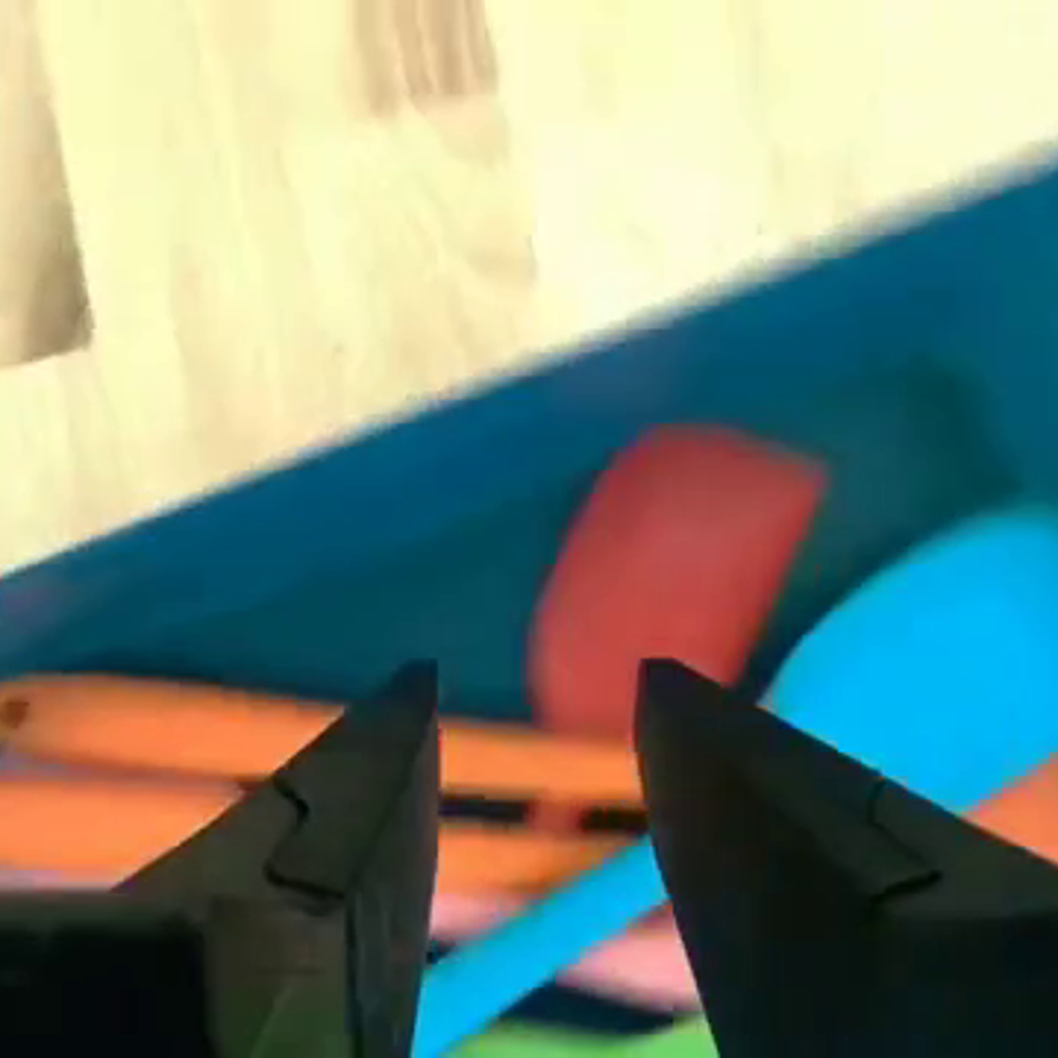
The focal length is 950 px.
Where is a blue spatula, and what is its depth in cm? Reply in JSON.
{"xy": [956, 662], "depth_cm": 15.0}
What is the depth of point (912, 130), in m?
0.180
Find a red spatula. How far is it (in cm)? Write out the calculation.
Pixel: (677, 559)
Edge pixels: (596, 735), (730, 431)
Apparent size = √((730 − 596)² + (735 − 431)²) = 332 px
Actual size ≈ 6.0 cm
Depth = focal length × actual size / apparent size = 950 × 6.0 / 332 = 17.2 cm
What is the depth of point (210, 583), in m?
0.177
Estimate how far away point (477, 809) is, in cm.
17.2
